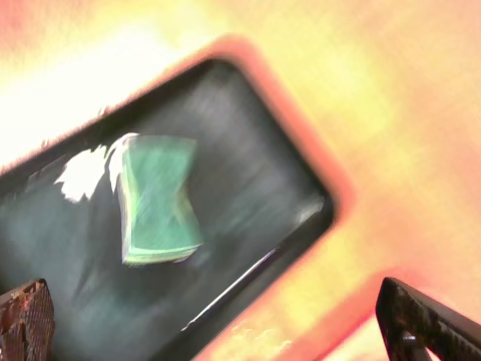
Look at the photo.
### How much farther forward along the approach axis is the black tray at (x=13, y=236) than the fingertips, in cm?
Approx. 13.1 cm

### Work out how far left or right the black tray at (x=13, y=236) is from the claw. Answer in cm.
15.4 cm left

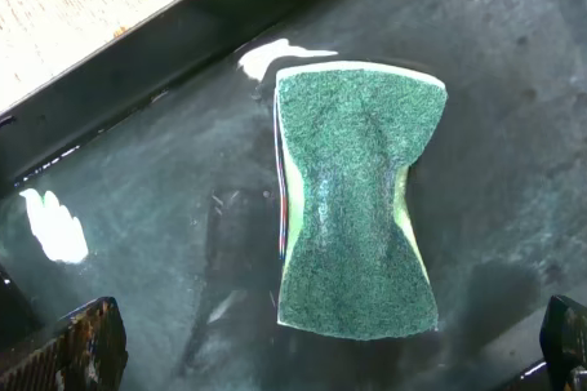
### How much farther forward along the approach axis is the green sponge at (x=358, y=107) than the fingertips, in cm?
Approx. 4.9 cm

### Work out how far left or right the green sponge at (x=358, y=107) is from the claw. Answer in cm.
0.7 cm right

